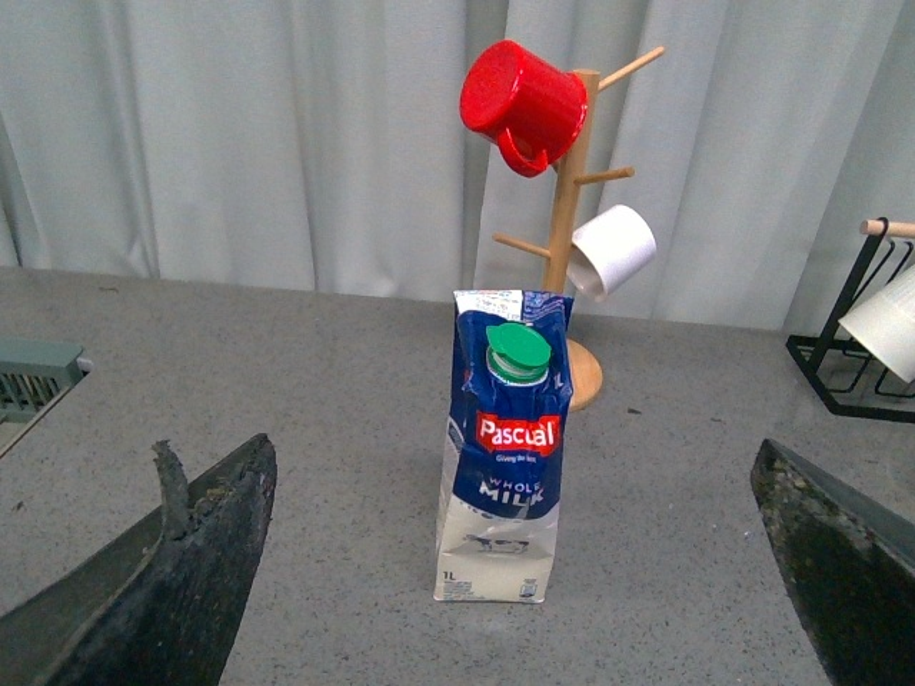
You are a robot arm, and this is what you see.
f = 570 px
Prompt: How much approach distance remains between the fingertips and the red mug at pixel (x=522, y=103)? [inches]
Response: About 13.7 in

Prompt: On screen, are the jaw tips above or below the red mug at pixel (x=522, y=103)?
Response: Below

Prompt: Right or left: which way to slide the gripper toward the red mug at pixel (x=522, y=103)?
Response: Right

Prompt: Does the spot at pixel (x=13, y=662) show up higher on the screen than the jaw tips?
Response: No

